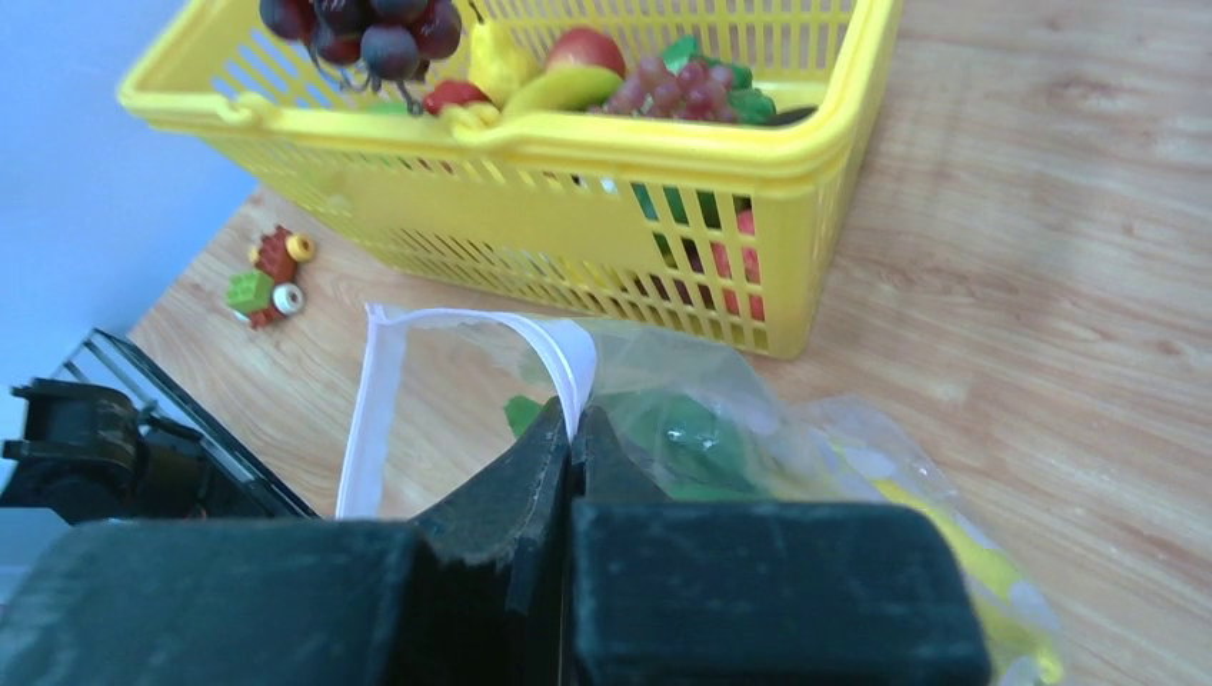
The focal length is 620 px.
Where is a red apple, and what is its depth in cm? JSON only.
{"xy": [586, 49], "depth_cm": 52.5}
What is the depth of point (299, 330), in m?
0.59
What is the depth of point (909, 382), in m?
0.38
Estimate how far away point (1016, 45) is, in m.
0.47
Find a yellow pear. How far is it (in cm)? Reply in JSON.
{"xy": [502, 67], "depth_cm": 57.0}
